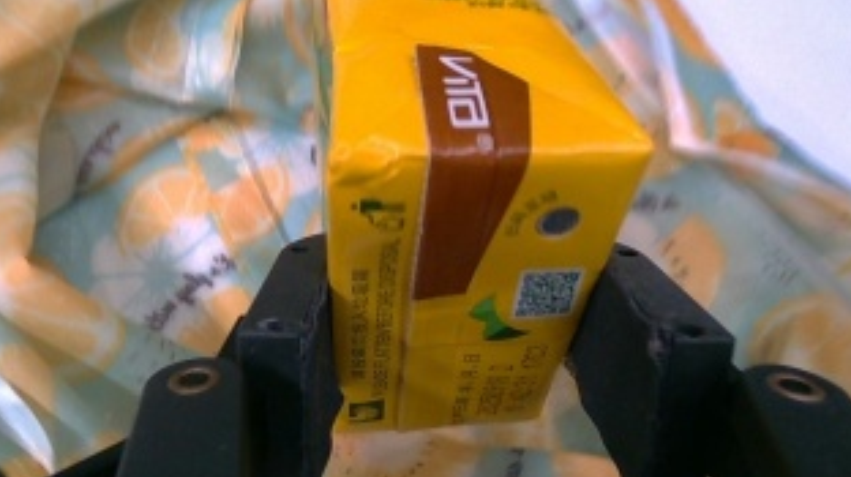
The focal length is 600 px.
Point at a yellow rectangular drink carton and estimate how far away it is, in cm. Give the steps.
Position in the image: (462, 167)
Edges: (329, 176), (642, 166)
Span in the image = √((642 - 329)² + (176 - 166)²) = 313 px
Physical span ≈ 3.9 cm
Depth = focal length · physical span / span in the image = 600 · 3.9 / 313 = 7.5 cm
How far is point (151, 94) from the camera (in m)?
0.170
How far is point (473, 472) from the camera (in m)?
0.139
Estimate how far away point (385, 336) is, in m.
0.089
